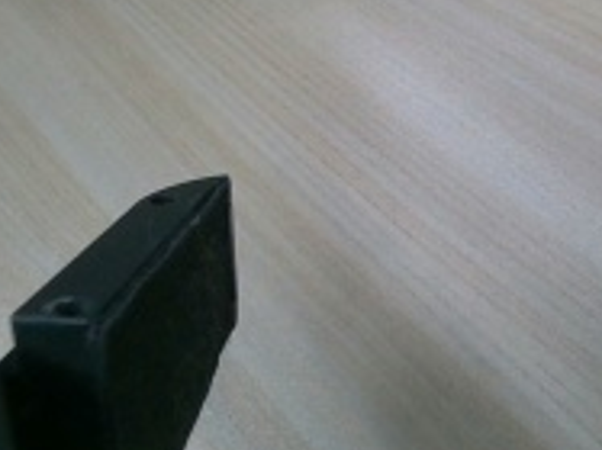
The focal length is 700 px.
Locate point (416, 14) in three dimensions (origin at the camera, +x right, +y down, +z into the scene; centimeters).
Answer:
(2.8, -5.0, 16.1)

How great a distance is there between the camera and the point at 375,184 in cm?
14.5

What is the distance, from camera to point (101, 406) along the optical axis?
68 mm

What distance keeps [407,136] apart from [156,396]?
3.45 inches

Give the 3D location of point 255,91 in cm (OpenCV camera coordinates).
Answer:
(-1.0, -3.1, 16.5)

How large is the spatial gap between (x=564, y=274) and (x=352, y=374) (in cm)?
4.3

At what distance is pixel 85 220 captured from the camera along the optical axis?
0.162m

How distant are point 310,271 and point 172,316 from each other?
0.063m

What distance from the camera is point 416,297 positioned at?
0.132 meters

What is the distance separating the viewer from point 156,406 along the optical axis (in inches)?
3.04

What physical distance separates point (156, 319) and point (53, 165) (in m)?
0.106

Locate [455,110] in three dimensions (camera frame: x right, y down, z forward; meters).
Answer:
(0.033, -0.025, 0.147)

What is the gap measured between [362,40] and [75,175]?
7.2 cm

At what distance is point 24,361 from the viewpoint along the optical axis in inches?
2.66

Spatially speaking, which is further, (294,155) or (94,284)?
(294,155)

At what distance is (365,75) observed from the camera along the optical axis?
0.518ft

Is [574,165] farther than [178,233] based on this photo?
Yes

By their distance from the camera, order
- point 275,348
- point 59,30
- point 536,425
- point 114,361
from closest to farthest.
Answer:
1. point 114,361
2. point 536,425
3. point 275,348
4. point 59,30

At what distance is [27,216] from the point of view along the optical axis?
0.546 ft

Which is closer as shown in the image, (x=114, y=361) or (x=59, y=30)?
(x=114, y=361)

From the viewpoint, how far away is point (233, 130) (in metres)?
0.161

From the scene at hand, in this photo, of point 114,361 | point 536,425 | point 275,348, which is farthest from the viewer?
point 275,348

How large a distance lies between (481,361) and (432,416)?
1.3 cm
